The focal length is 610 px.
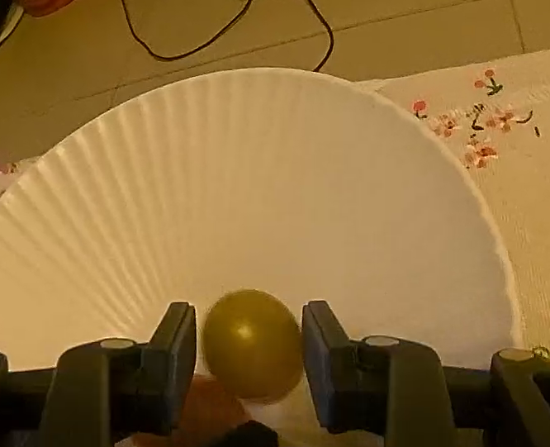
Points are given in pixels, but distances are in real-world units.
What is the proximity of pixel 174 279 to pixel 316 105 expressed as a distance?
0.260 ft

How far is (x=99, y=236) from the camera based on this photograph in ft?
0.74

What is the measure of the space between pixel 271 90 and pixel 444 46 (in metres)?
0.54

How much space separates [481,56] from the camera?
0.64 meters

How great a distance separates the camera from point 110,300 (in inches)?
8.66

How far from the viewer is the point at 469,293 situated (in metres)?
0.14

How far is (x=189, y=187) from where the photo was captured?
8.52 inches

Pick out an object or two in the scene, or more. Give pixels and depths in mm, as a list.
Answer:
- fruit (253,341): 150 mm

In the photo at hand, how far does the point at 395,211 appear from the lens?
16.6cm

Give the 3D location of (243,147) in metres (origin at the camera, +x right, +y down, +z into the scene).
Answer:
(-0.011, -0.026, 0.206)

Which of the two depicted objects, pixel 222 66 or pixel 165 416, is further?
pixel 222 66

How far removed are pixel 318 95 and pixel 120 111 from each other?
8.1 centimetres

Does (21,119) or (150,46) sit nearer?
(150,46)

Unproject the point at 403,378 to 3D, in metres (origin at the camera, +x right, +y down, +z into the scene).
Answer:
(0.020, 0.024, 0.093)

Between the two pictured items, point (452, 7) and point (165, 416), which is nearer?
point (165, 416)

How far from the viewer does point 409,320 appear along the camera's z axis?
0.15 metres

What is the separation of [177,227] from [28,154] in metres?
0.82

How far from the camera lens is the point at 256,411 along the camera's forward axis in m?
0.18
